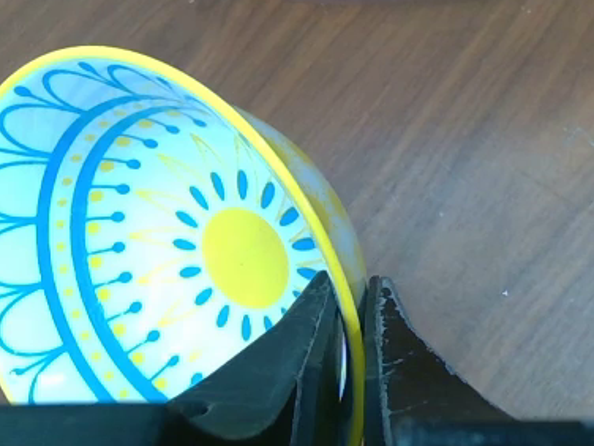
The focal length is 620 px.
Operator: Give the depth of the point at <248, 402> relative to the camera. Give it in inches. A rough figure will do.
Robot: 3 inches
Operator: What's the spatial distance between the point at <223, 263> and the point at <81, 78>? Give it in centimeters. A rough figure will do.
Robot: 7 centimeters
